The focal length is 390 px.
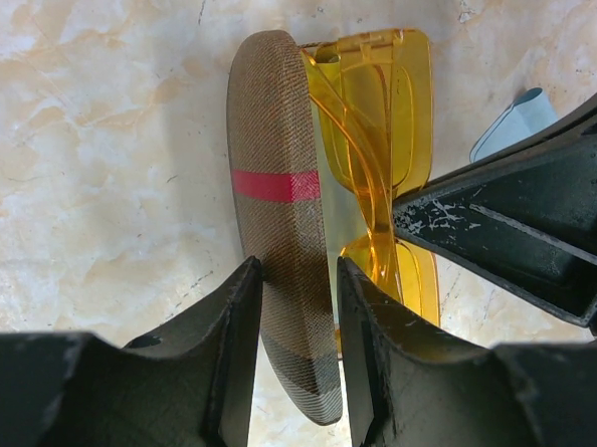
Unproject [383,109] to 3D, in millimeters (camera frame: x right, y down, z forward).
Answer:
(34, -45, 156)

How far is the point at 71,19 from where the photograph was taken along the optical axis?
157 millimetres

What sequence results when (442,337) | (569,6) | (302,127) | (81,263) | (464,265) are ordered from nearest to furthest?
(442,337) → (302,127) → (464,265) → (81,263) → (569,6)

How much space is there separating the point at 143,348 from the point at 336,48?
126 mm

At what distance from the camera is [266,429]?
234 millimetres

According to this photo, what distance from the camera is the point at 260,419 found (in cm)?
23.1

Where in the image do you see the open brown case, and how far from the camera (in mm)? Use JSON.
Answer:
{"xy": [272, 127], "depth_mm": 126}

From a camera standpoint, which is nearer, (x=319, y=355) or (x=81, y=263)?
(x=319, y=355)

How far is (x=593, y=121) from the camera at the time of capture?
0.406 feet

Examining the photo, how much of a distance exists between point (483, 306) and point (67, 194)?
0.864 ft

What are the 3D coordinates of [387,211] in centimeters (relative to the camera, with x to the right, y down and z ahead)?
(3.6, -0.5, 15.7)

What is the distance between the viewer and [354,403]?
0.100 meters

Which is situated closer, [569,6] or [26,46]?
[26,46]

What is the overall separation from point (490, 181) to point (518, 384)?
0.120m

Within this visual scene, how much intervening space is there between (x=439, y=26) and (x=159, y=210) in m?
0.181

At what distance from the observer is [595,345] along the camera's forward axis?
0.111 feet

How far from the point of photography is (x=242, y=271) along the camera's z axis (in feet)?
0.414

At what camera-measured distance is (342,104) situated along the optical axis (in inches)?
6.30
